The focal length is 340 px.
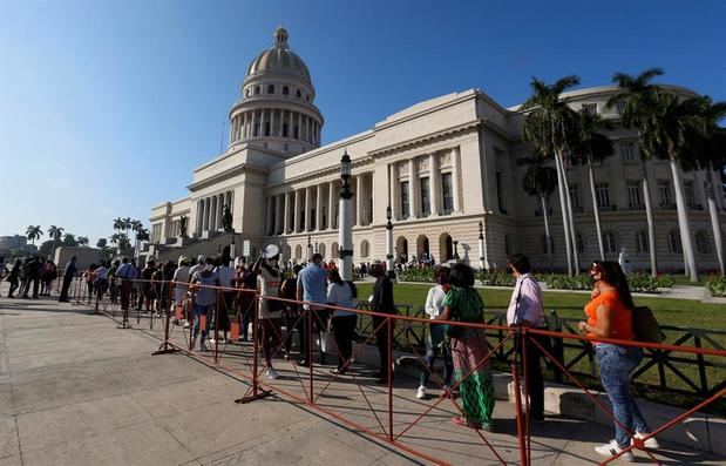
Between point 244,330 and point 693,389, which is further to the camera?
point 244,330

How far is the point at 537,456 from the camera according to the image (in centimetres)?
354

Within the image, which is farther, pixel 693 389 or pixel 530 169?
pixel 530 169

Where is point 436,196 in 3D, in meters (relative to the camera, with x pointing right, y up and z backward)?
(8.21, 4.04, -37.75)

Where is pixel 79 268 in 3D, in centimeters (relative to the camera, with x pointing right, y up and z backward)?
(-3516, -436, -4206)

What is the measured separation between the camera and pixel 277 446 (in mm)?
3596

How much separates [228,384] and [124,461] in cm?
227

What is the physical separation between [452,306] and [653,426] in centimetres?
251

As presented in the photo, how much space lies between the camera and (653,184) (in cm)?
3622

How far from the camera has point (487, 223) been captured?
33.7 m

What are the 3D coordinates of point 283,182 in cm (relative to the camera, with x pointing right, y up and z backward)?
(-1331, 841, -5666)

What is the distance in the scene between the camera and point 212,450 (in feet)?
11.5

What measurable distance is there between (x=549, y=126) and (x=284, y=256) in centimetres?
4063

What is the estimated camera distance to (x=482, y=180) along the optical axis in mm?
34500

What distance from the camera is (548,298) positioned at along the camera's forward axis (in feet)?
51.0

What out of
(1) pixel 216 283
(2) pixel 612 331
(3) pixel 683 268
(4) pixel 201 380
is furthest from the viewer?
(3) pixel 683 268

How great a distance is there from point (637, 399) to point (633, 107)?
30.7m

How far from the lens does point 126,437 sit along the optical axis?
3732 mm

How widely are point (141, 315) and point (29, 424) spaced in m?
9.94

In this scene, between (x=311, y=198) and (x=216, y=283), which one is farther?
(x=311, y=198)

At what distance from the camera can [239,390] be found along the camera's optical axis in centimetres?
529

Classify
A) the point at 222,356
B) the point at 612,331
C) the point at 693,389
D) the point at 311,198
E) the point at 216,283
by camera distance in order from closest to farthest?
the point at 612,331, the point at 693,389, the point at 222,356, the point at 216,283, the point at 311,198

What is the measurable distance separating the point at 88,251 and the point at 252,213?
74.3 ft
